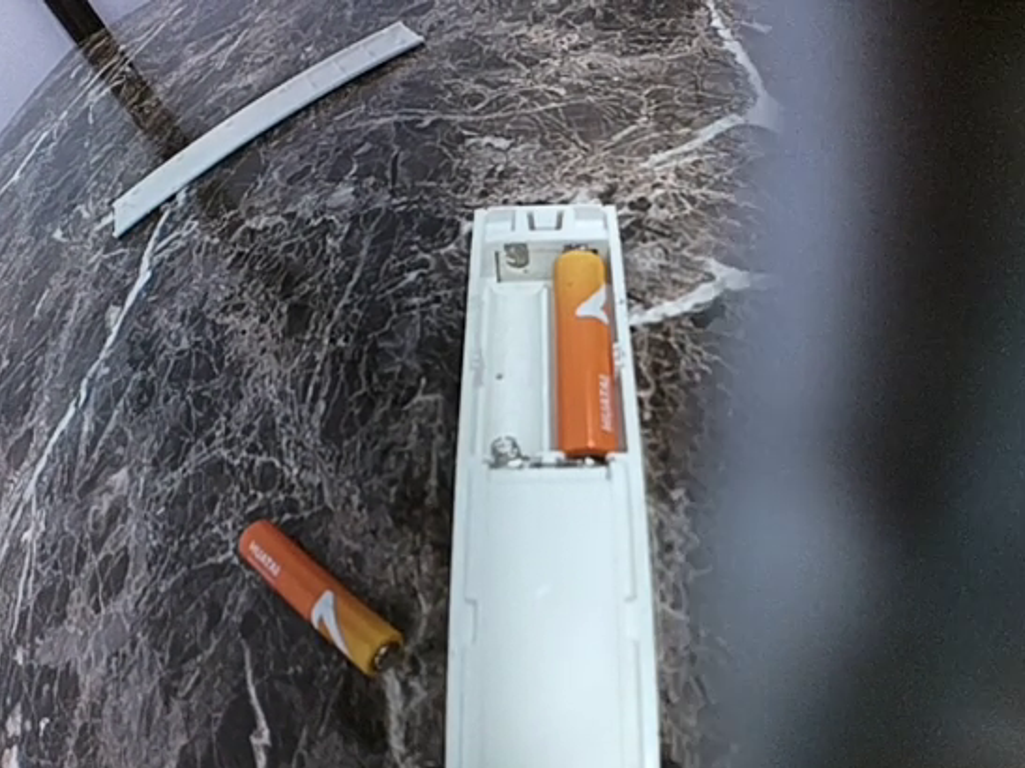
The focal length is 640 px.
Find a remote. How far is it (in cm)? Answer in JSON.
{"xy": [546, 619], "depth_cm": 8.7}
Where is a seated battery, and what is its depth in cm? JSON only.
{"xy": [587, 356], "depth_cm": 10.6}
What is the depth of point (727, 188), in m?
0.152
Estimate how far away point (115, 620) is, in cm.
13.7
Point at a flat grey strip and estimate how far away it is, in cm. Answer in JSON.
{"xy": [265, 122], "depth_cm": 21.9}
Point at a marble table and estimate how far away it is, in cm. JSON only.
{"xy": [124, 467], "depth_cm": 15.9}
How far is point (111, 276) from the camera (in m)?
0.205
